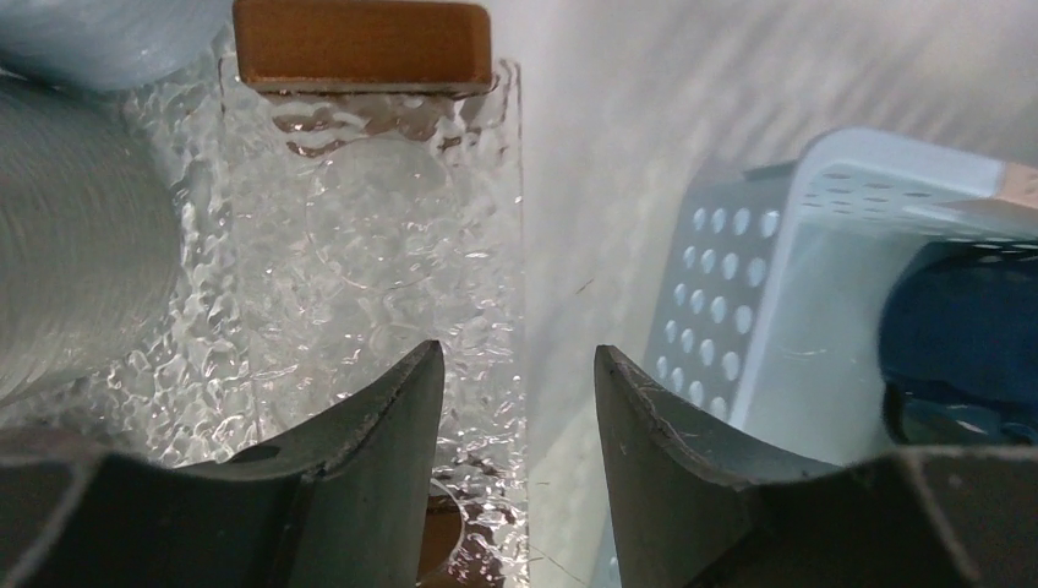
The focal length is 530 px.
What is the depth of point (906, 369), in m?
0.23
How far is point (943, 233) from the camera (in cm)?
21.7
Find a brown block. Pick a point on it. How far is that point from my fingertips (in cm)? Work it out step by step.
Where the fingertips would meet: pixel (517, 362), depth ~ 14.9 cm
Brown block: pixel (318, 45), depth ~ 11.9 cm
Forward = object depth - fingertip depth = 11.9 - 14.9 = -3.0 cm
Right of the fingertips ~ -4.5 cm
Down from the fingertips ~ -7.6 cm
Total distance = sqrt(forward**2 + right**2 + down**2) = sqrt((-3.0)**2 + (-4.5)**2 + (-7.6)**2) = 9.3 cm
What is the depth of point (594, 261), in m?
0.22
